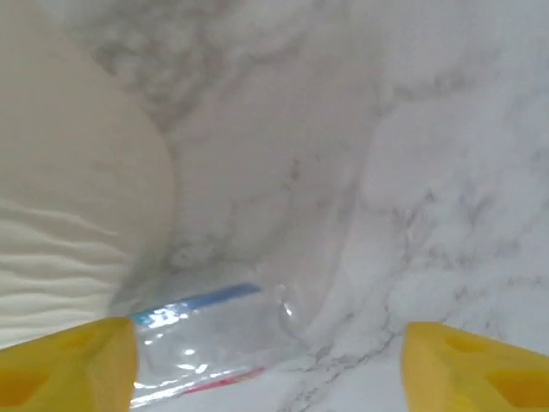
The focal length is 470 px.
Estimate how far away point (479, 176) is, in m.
0.296
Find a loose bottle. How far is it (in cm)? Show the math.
Pixel: (208, 333)
Edges: (193, 296), (219, 386)
Apparent size = sqrt((219 - 193)**2 + (386 - 296)**2) = 94 px
Actual size ~ 5.9 cm
Depth = focal length * actual size / apparent size = 470 * 5.9 / 94 = 29.5 cm
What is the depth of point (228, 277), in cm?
31.9
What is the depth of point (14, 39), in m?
0.196
